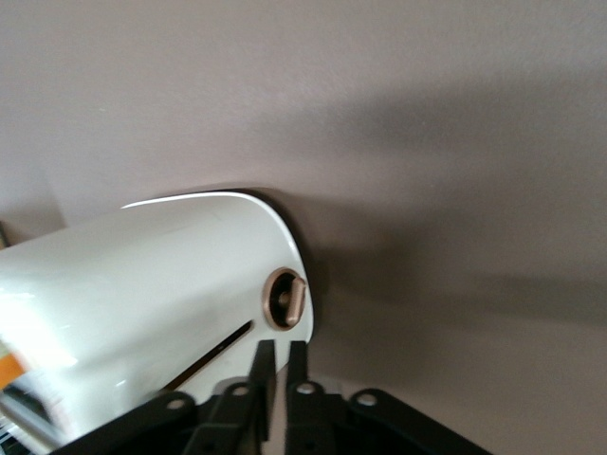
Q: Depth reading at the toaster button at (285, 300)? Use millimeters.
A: Approximately 227 mm.
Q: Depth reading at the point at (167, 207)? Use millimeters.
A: Approximately 258 mm.
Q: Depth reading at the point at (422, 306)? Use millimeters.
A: Approximately 226 mm.
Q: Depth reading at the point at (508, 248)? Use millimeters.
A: Approximately 187 mm.
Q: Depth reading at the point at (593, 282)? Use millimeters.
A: Approximately 172 mm.
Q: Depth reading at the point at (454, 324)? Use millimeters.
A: Approximately 218 mm.
